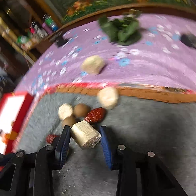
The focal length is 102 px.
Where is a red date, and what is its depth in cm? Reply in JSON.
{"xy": [96, 115], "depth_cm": 13.1}
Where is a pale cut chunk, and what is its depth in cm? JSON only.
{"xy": [85, 135], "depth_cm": 10.3}
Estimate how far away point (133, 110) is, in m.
0.121
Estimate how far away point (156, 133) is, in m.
0.093
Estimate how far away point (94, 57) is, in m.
0.181
